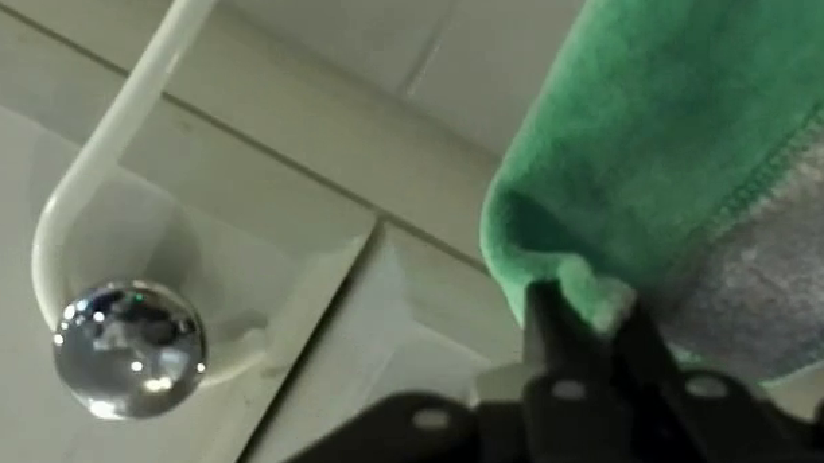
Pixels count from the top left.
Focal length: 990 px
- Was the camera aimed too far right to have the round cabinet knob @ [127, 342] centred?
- Yes.
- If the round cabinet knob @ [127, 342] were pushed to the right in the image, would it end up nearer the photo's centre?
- Yes.
